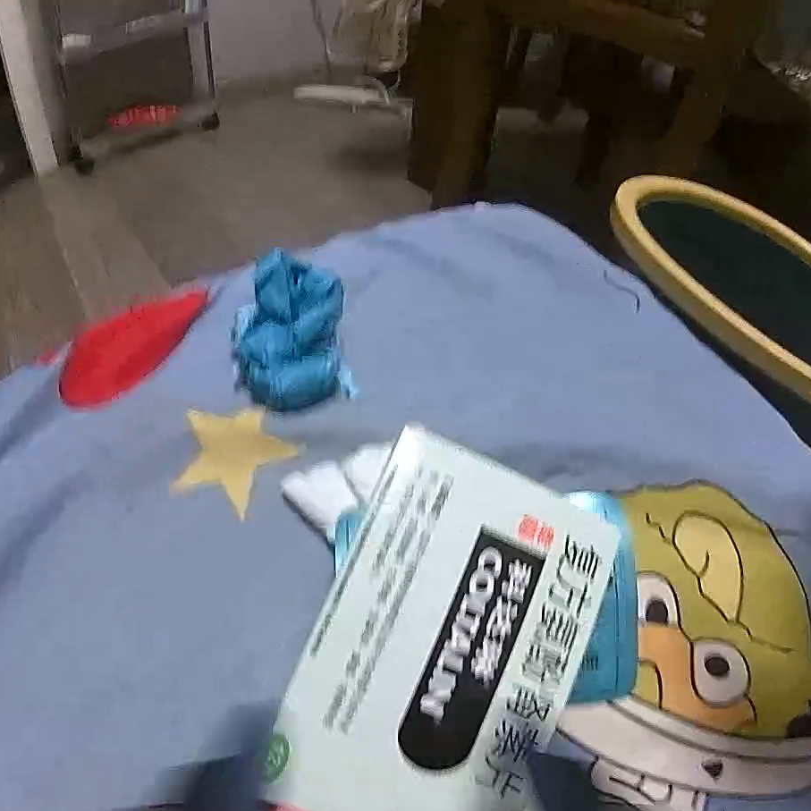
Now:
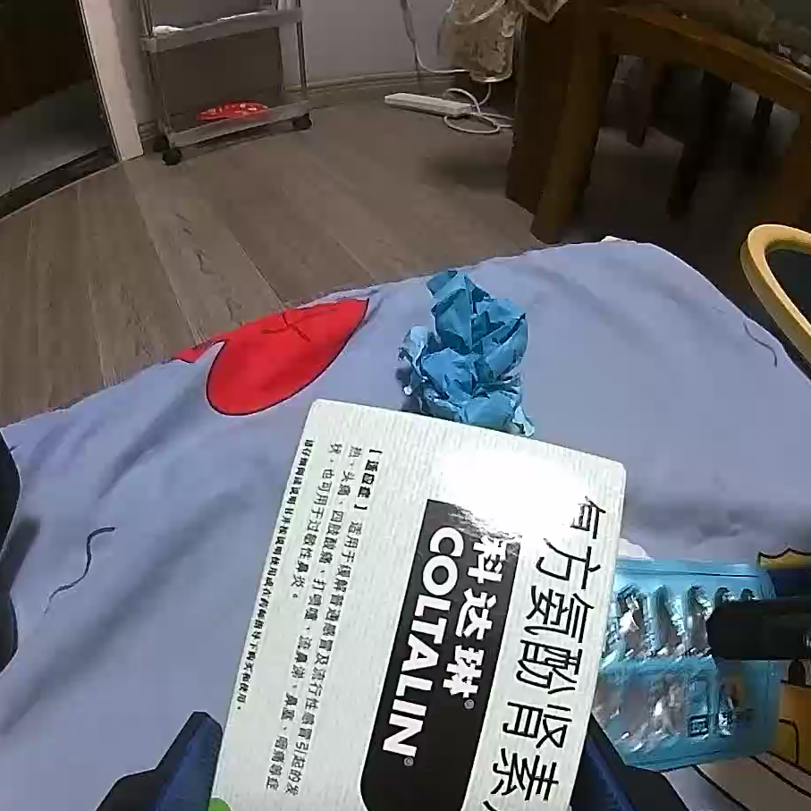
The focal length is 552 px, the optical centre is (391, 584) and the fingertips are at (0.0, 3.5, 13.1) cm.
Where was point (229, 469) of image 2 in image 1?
[77, 456]
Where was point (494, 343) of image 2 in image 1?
[305, 311]
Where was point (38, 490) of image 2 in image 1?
out of view
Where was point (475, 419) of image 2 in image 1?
[288, 384]
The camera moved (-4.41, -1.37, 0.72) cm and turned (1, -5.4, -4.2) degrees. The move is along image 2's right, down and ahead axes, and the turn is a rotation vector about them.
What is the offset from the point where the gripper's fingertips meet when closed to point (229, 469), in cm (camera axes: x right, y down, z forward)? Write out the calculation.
Same point in image 1: (77, 456)
Lens distortion: too large to triangulate
Depth ≈ 19.8 cm
Right of the camera ≈ -6.1 cm
Down from the camera ≈ -4.3 cm
Offset = (right, down, depth) - fingertips = (-6.1, -4.3, 19.8) - (0.0, 3.5, 13.1) = (-6.1, -7.8, 6.7) cm
Between the fingers? no
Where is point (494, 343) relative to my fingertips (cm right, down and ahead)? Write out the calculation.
Same point in image 1: (305, 311)
Lens distortion: too large to triangulate
Depth ≈ 19.3 cm
Right of the camera ≈ 3.9 cm
Down from the camera ≈ -9.1 cm
Offset = (right, down, depth) - fingertips = (3.9, -9.1, 19.3) - (0.0, 3.5, 13.1) = (3.9, -12.6, 6.2) cm
Between the fingers? no
